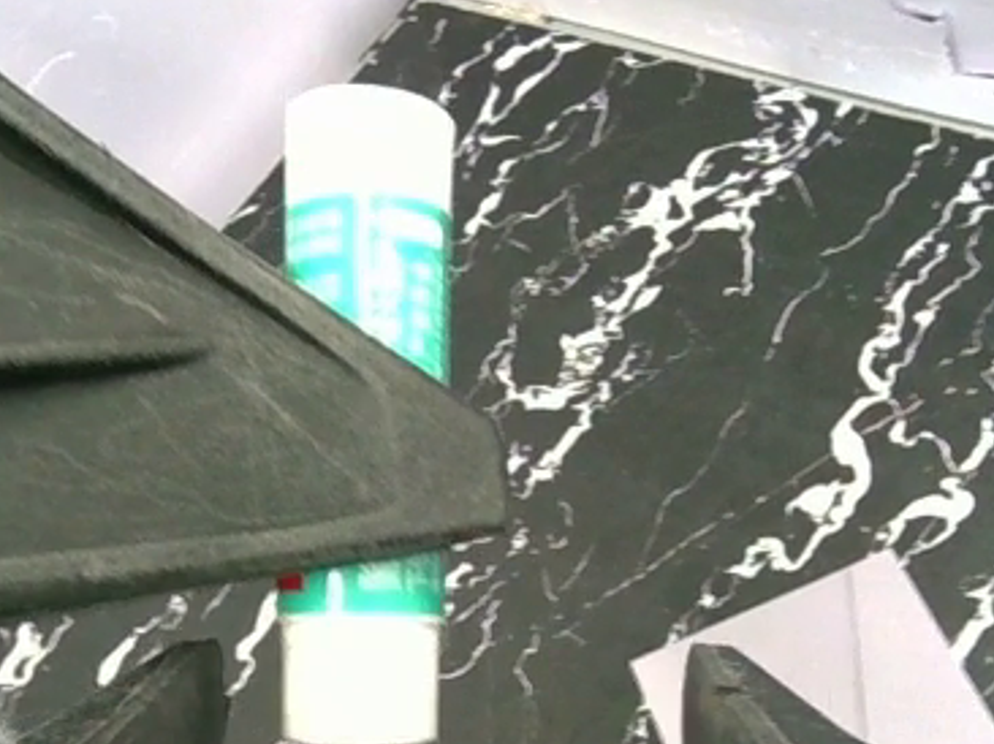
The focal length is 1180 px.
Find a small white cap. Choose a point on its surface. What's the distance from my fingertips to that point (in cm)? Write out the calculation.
Where the fingertips would meet: pixel (444, 670), depth: about 14.9 cm
Small white cap: pixel (357, 655), depth: about 12.7 cm
Forward = object depth - fingertip depth = 12.7 - 14.9 = -2.2 cm
Right of the fingertips: about -0.8 cm
Down from the fingertips: about -0.4 cm
Distance = sqrt(forward^2 + right^2 + down^2) = sqrt((-2.2)^2 + (-0.8)^2 + (-0.4)^2) = 2.4 cm
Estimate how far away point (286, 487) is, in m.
0.119
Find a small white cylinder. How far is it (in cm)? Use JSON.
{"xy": [365, 137], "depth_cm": 13.1}
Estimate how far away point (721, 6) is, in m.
0.607
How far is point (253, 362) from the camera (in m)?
0.120
